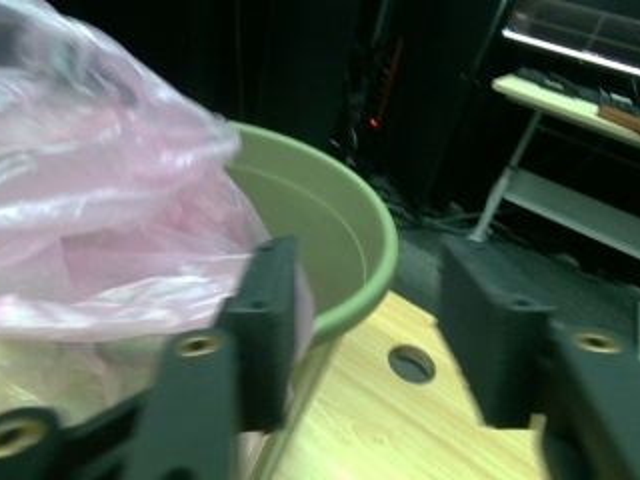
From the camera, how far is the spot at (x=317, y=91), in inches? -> The depth is 62.8 inches.
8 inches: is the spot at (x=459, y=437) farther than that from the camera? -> yes
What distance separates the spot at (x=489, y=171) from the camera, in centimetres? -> I'd estimate 193.0 centimetres.
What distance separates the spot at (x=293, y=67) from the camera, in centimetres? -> 156.5 centimetres.
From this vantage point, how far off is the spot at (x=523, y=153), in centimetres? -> 173.4 centimetres, roughly.
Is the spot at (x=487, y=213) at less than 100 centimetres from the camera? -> no
